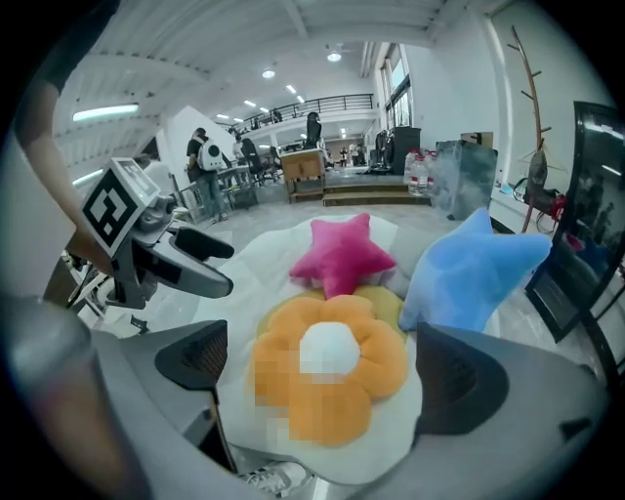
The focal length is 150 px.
[INFO] farther-by point (347, 190) vs point (388, 195): 1.0 feet
[INFO] point (236, 313) or point (223, 281) farther away: point (236, 313)
[INFO] point (276, 358) range from camera: 0.8 feet
[INFO] sensor-to-point (218, 230) distance: 6.0 feet
[INFO] point (293, 167) distance from viewpoint: 6.8 feet
[INFO] Euclidean point (276, 358)–point (293, 167): 7.8 feet
[INFO] 3D distance between point (223, 281) and point (388, 195): 7.1 feet
